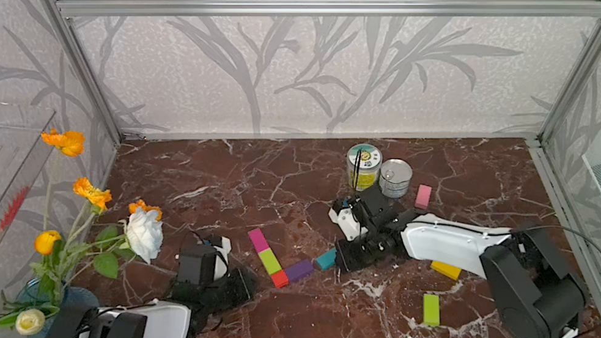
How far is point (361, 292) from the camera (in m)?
0.95
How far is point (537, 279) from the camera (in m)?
0.56
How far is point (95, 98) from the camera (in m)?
1.12
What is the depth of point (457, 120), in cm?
124.5
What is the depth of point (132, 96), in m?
1.17
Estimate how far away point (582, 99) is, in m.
1.12
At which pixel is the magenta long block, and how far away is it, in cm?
(259, 241), 100.6 cm
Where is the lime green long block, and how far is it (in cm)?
(273, 265), 97.3 cm
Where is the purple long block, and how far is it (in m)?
(305, 268), 0.975 m
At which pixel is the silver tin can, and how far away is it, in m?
(395, 176), 1.075 m
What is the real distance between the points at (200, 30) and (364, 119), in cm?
48.3
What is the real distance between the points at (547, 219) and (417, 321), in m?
0.43
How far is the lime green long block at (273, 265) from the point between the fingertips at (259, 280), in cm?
4.8
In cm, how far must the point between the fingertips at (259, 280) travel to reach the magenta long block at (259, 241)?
9.8
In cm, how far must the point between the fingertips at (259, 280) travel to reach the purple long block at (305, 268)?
10.3
